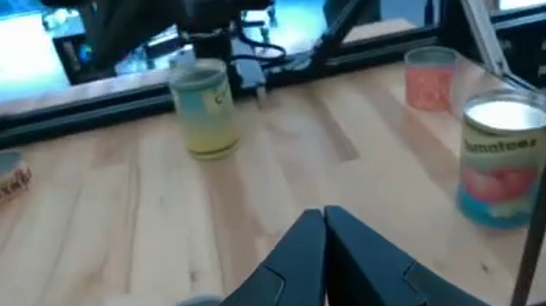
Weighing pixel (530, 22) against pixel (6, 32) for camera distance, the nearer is pixel (530, 22).
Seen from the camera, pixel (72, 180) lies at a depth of 53.2 cm.
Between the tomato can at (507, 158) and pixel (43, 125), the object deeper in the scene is pixel (43, 125).
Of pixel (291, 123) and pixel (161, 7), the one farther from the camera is pixel (291, 123).
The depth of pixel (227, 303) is 6.3 cm.
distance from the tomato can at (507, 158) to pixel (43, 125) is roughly 58.0 cm
